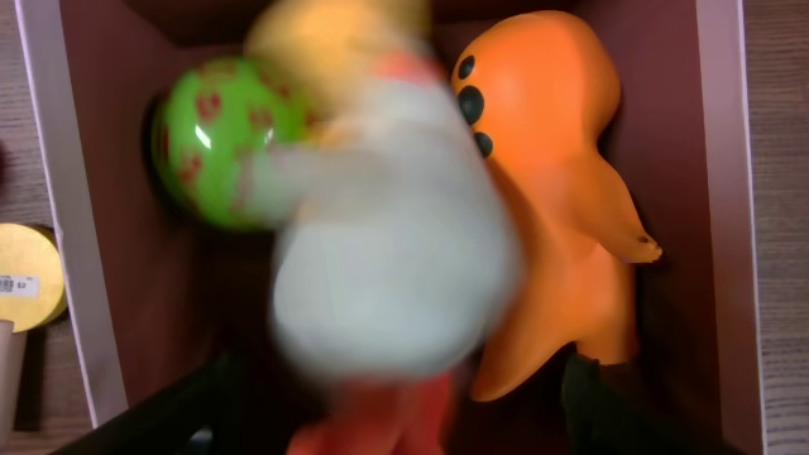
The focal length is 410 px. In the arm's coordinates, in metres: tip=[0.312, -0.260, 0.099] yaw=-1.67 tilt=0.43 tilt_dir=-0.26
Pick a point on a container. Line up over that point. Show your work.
Container: pixel (57, 228)
Where the gripper would land: (397, 346)
Offset right in the picture ~ -0.091 m
Offset up in the picture ~ 0.033 m
Picture right, in the arm's axes = (cos(yaw), sin(yaw)) = (cos(-1.67), sin(-1.67)) = (-0.099, -0.995)
Picture up, in the arm's axes = (-sin(yaw), cos(yaw)) = (0.995, -0.099)
Move = offset right * picture right + offset up * picture up = -0.091 * (-0.099, -0.995) + 0.033 * (0.995, -0.099) = (0.042, 0.087) m
New position = tip + move = (0.312, -0.260) + (0.042, 0.087) = (0.354, -0.173) m
Length of the move = sqrt(0.042**2 + 0.087**2) = 0.097 m
Already lined up (within 0.02 m)? 0.097 >= 0.02, so no
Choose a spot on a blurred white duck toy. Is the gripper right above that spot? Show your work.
Blurred white duck toy: pixel (379, 253)
Where the gripper would land: (397, 346)
Offset right in the picture ~ -0.006 m
Offset up in the picture ~ 0.026 m
Picture right, in the arm's axes = (cos(yaw), sin(yaw)) = (cos(-1.67), sin(-1.67)) = (-0.099, -0.995)
Picture up, in the arm's axes = (-sin(yaw), cos(yaw)) = (0.995, -0.099)
Move = offset right * picture right + offset up * picture up = -0.006 * (-0.099, -0.995) + 0.026 * (0.995, -0.099) = (0.026, 0.003) m
New position = tip + move = (0.312, -0.260) + (0.026, 0.003) = (0.338, -0.257) m
Length of the move = sqrt(0.026**2 + 0.003**2) = 0.026 m
Lined up (within 0.02 m)? 0.026 >= 0.02, so no
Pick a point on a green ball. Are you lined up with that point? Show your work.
Green ball: pixel (202, 158)
Where the gripper would land: (397, 346)
Offset right in the picture ~ -0.062 m
Offset up in the picture ~ 0.054 m
Picture right, in the arm's axes = (cos(yaw), sin(yaw)) = (cos(-1.67), sin(-1.67)) = (-0.099, -0.995)
Picture up, in the arm's axes = (-sin(yaw), cos(yaw)) = (0.995, -0.099)
Move = offset right * picture right + offset up * picture up = -0.062 * (-0.099, -0.995) + 0.054 * (0.995, -0.099) = (0.060, 0.056) m
New position = tip + move = (0.312, -0.260) + (0.060, 0.056) = (0.372, -0.204) m
Length of the move = sqrt(0.060**2 + 0.056**2) = 0.082 m
Lined up (within 0.02 m)? 0.082 >= 0.02, so no
